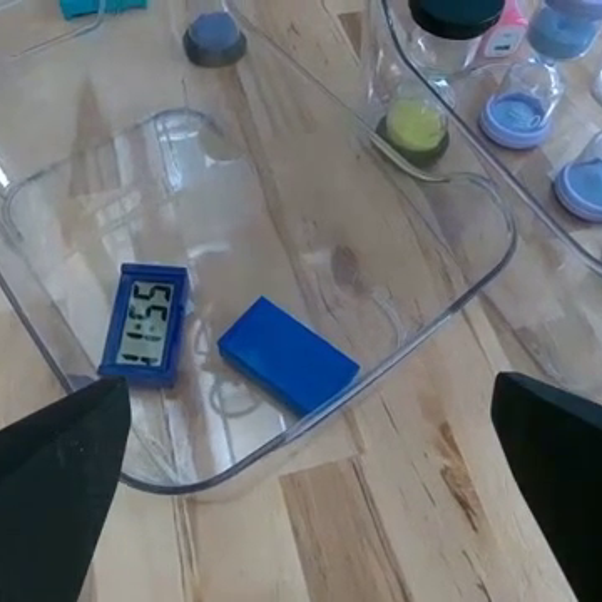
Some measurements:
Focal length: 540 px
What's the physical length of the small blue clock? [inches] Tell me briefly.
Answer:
About 2.5 inches.
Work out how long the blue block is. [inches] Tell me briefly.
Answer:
2.4 inches, roughly.
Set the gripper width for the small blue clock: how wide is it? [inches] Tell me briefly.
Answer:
1.4 inches wide.
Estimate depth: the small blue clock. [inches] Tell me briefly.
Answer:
The small blue clock sits about 10.6 inches away.
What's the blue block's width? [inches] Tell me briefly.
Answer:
1.4 inches or so.
